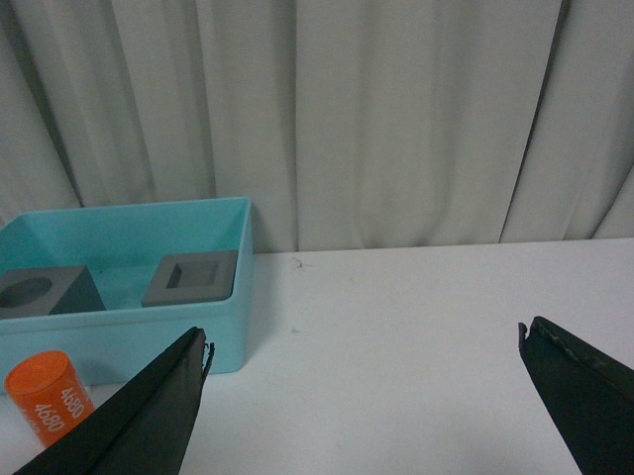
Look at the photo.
Do you know how far the fingertips are from the square-recess cube at <192, 277>? I need it in inches. A rough figure will do.
roughly 15 inches
How far ahead of your fingertips is the small orange cylinder at <43, 385>, counting only the way the gripper faces? I need it in inches. A rough figure will do.
roughly 5 inches
Operator here: in the gripper camera, should I jog up or down to aim at the small orange cylinder at <43, 385>?
down
Work out how far left or right the small orange cylinder at <43, 385> is from the claw. I need it in inches. A rough figure will do.
left 9 inches
